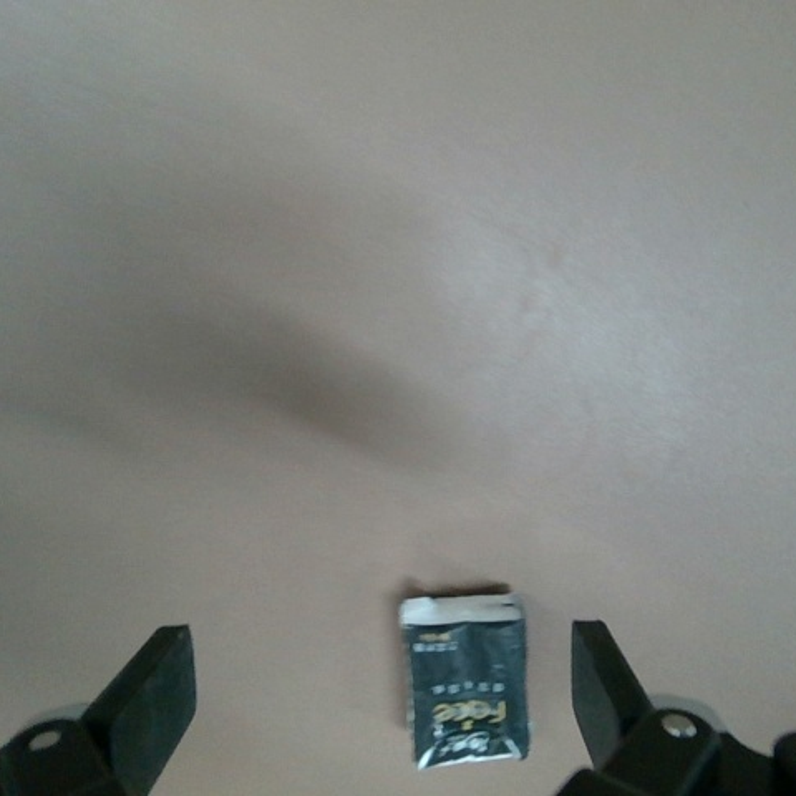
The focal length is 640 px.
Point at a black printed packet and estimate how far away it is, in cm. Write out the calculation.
Location: (463, 684)
Edge pixels: (460, 596), (473, 761)
Span in pixels = sqrt((473 - 460)^2 + (761 - 596)^2) = 166 px
Physical span: about 7.2 cm
Distance from the camera = focal length * physical span / span in pixels = 640 * 7.2 / 166 = 27.8 cm
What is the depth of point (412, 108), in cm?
24.1
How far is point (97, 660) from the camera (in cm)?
28.4
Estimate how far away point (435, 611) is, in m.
0.272
